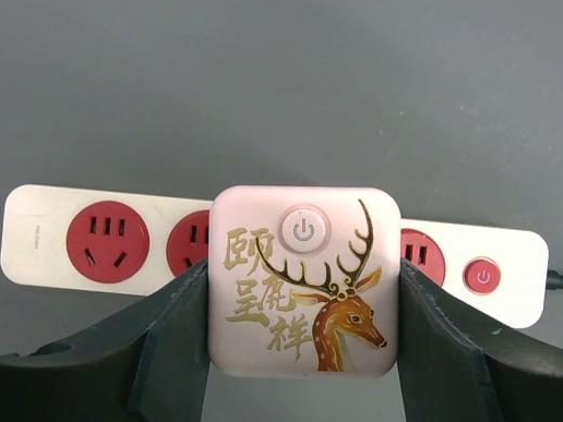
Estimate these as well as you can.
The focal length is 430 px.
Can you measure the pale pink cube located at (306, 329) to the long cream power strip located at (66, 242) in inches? Around 5.1 in.
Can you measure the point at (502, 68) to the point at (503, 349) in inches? Around 7.5 in.
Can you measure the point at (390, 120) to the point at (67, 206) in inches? Around 6.3 in.
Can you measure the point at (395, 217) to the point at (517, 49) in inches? Around 6.1 in.
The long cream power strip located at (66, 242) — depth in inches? Around 7.7 in.
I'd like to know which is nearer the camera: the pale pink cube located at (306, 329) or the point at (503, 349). The point at (503, 349).
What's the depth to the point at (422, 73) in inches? Around 8.5 in.
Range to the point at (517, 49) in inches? Around 8.5 in.
